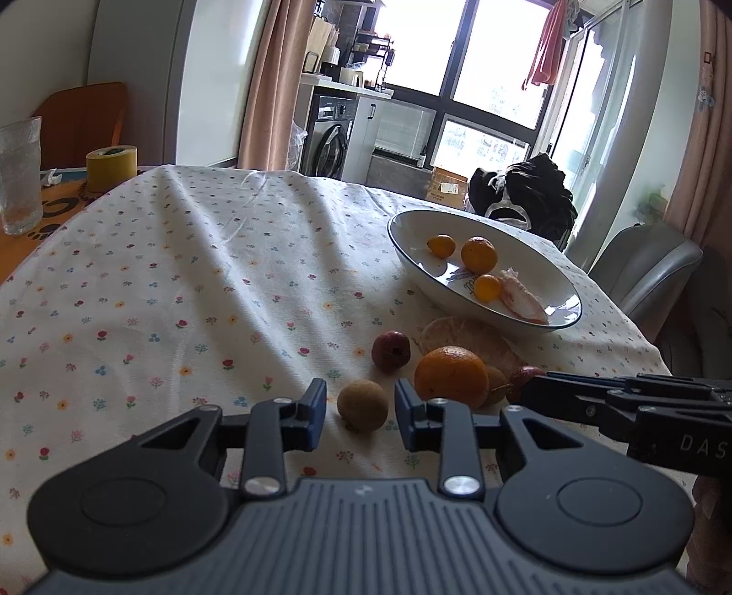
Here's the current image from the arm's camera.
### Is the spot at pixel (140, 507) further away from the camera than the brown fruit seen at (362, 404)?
Nope.

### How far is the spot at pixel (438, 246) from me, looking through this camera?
353 mm.

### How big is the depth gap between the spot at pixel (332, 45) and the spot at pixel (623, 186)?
1062 mm.

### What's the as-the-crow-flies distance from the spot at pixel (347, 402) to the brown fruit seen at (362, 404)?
8 mm.

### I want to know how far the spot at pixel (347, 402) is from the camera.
169 mm.

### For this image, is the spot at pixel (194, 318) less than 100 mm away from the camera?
Nope.

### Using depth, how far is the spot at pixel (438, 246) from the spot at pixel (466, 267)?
39 mm.

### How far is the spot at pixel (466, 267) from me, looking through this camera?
356 mm.

